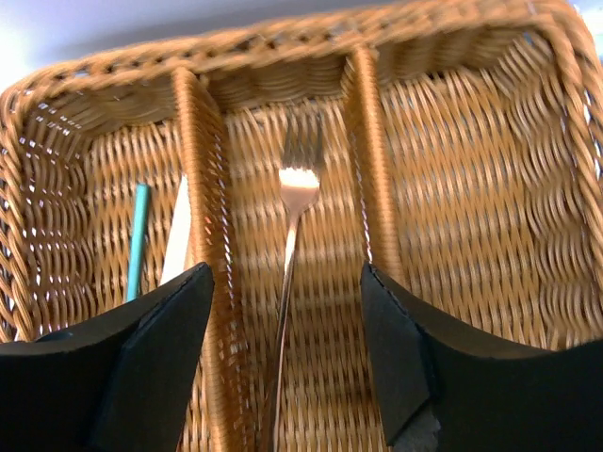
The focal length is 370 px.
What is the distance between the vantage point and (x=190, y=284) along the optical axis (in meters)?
0.12

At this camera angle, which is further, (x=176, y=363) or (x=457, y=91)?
(x=457, y=91)

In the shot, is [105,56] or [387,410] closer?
[387,410]

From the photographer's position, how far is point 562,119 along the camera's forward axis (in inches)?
6.91

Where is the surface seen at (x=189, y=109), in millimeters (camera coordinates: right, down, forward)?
(-54, -59, 178)

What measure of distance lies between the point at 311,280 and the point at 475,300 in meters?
0.10

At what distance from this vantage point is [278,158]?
226 mm

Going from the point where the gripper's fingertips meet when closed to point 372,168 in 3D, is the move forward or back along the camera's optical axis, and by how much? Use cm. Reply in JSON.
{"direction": "forward", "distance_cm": 2.2}

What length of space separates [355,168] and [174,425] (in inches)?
6.33

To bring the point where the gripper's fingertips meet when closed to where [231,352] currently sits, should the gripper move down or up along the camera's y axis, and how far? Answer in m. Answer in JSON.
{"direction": "down", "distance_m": 0.047}

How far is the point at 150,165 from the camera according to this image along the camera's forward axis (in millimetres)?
232

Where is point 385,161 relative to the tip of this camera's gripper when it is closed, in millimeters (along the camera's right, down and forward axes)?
(45, -49, 20)

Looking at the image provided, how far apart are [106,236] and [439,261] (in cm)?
20.4

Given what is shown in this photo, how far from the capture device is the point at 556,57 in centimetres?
17.0

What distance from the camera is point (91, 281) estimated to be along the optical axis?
0.747ft

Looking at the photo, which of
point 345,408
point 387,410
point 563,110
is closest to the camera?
point 387,410

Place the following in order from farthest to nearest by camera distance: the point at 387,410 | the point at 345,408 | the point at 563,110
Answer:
the point at 345,408
the point at 563,110
the point at 387,410

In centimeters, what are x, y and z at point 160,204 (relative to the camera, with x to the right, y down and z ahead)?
(-8.8, -1.7, 23.0)

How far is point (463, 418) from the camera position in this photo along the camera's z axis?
0.06 meters

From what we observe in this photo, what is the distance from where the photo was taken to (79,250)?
22.1cm

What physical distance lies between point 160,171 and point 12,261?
0.09 m

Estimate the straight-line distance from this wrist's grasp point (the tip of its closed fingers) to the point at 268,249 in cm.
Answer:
7.6

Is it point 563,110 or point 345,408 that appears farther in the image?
point 345,408

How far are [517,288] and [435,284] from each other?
46mm

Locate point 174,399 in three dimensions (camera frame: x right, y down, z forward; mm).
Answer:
(-37, 49, 106)

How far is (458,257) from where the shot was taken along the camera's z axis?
0.21 m

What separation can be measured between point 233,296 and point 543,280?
0.569ft
